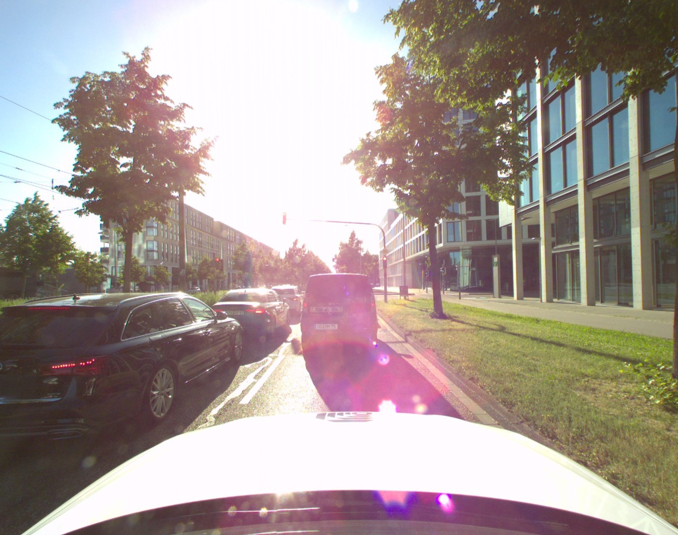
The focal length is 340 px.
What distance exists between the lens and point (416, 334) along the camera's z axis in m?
9.10

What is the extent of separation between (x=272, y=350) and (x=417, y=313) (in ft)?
28.9

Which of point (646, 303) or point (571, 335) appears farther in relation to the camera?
point (646, 303)

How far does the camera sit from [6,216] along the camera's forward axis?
3339cm

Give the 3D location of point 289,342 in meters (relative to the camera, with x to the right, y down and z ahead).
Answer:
(-1.29, 1.97, 9.01)

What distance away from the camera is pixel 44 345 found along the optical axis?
2.97 m

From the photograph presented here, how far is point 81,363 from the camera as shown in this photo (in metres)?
3.06

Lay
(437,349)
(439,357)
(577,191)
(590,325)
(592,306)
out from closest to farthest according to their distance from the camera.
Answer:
(439,357), (437,349), (590,325), (592,306), (577,191)

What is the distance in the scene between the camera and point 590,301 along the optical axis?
2026cm

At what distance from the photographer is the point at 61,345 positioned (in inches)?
120

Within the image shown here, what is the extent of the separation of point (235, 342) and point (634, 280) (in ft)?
64.1

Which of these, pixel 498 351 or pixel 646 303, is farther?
pixel 646 303

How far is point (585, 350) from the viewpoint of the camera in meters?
6.88

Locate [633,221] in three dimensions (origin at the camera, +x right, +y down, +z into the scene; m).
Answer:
(14.56, -2.21, 17.11)

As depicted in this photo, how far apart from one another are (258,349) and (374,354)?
110 inches

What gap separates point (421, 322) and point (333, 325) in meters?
4.96

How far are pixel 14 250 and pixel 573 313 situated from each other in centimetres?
4526

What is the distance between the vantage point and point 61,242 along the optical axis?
78.4 feet

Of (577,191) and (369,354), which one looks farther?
(577,191)

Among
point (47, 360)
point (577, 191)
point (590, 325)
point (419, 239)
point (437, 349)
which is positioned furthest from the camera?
point (419, 239)

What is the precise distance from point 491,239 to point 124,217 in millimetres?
45074

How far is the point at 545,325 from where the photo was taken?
1153 centimetres

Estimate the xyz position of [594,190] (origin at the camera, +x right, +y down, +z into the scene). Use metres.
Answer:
(15.10, -4.46, 20.55)
